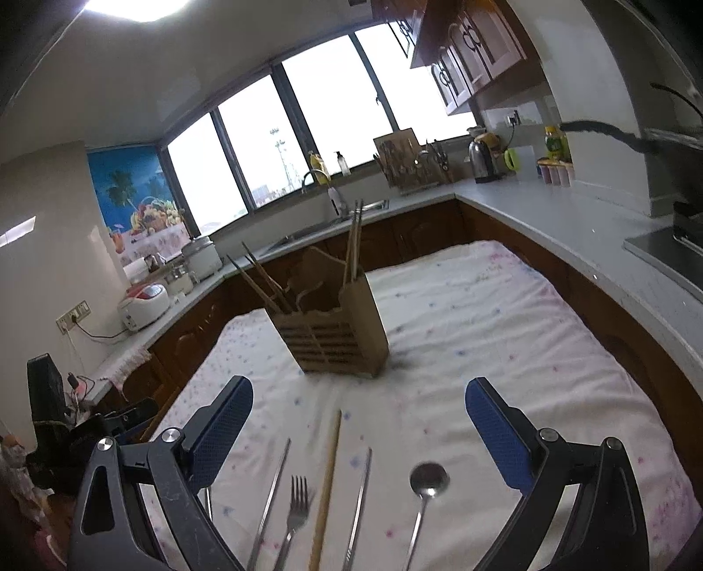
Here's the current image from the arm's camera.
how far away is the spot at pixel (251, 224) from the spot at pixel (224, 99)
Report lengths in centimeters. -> 114.8 cm
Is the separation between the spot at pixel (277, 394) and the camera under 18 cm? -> no
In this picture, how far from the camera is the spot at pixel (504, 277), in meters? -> 0.449 m
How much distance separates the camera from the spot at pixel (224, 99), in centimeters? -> 155.8 cm
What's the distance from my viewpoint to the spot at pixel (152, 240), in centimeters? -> 164.8 cm
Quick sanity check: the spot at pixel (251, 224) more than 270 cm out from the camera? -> no
